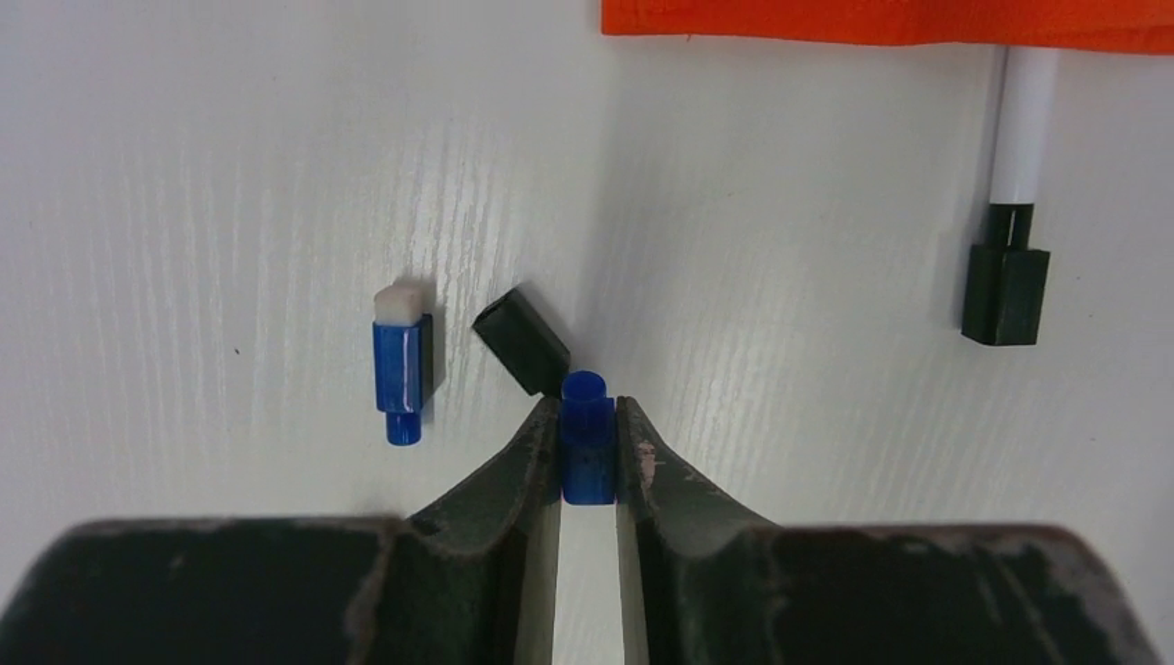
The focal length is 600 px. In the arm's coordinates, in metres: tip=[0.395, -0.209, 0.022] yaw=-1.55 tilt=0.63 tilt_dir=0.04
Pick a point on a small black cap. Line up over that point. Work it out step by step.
Small black cap: pixel (511, 329)
Going straight down, the gripper lands at: (589, 408)
Offset right in the picture ≈ -0.018 m
Offset up in the picture ≈ 0.020 m
Picture right, in the arm's axes = (cos(yaw), sin(yaw)) = (cos(-1.55), sin(-1.55)) = (0.021, -1.000)
Picture up, in the arm's axes = (-sin(yaw), cos(yaw)) = (1.000, 0.021)
Move = offset right * picture right + offset up * picture up = -0.018 * (0.021, -1.000) + 0.020 * (1.000, 0.021) = (0.020, 0.018) m
Goal = tip + move = (0.395, -0.209) + (0.020, 0.018) = (0.415, -0.191) m
Distance to move = sqrt(0.020^2 + 0.018^2) = 0.027 m
Lined up before moving (within 0.02 m)? 0.027 >= 0.02, so no
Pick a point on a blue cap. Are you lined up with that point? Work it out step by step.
Blue cap: pixel (589, 408)
Going straight down, the gripper lands at: (589, 408)
Offset right in the picture ≈ 0.001 m
Offset up in the picture ≈ 0.008 m
Picture right, in the arm's axes = (cos(yaw), sin(yaw)) = (cos(-1.55), sin(-1.55)) = (0.021, -1.000)
Picture up, in the arm's axes = (-sin(yaw), cos(yaw)) = (1.000, 0.021)
Move = offset right * picture right + offset up * picture up = 0.001 * (0.021, -1.000) + 0.008 * (1.000, 0.021) = (0.008, -0.001) m
Goal = tip + move = (0.395, -0.209) + (0.008, -0.001) = (0.403, -0.210) m
Distance to move = sqrt(0.008^2 + (-0.001)^2) = 0.008 m
Lined up (within 0.02 m)? 0.008 < 0.02, so yes
